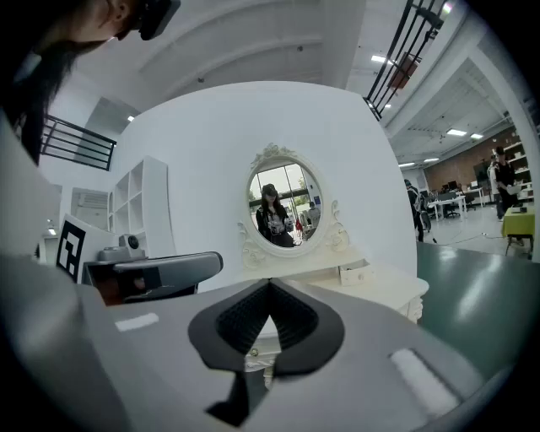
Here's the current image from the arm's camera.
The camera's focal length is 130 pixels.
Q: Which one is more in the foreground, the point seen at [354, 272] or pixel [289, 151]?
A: The point seen at [354, 272]
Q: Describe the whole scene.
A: A gripper points towards a cream dressing table with an ornate mirror, set against a white partition. A person leans in at the upper left, and there are white shelves on the left and a green surface on the right. Behind the partition is a large, bright room with desks and other people.
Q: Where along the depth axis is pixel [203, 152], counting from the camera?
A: Approx. 0.898 metres
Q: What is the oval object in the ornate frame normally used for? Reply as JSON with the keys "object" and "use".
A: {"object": "mirror", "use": "seeing your own reflection"}
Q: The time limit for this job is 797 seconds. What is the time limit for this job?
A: 797 seconds
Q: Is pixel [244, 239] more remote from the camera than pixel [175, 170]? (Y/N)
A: N
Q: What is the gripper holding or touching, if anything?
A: Nothing that can be seen.
